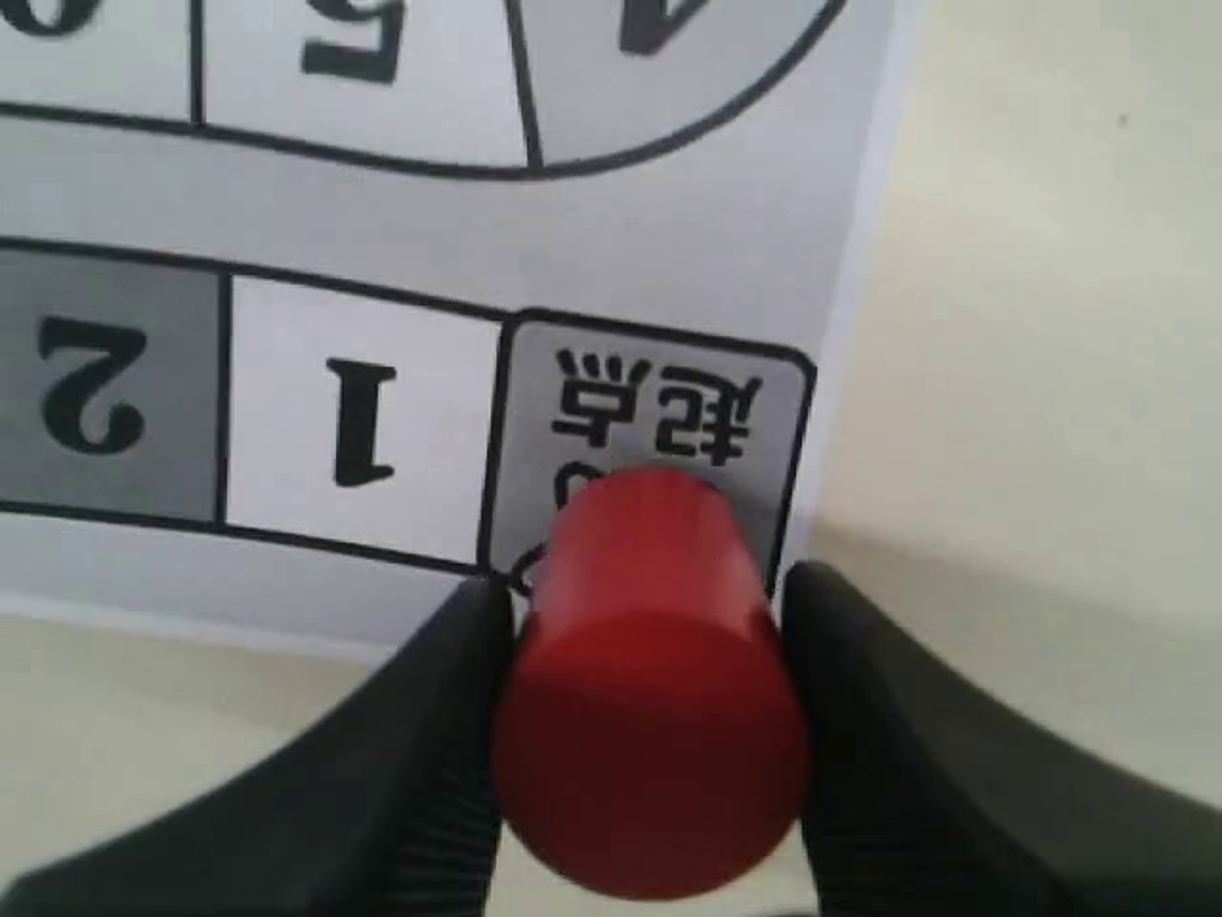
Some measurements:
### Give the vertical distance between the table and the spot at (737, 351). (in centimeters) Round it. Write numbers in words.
zero centimetres

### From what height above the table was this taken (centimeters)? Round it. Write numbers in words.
fifteen centimetres

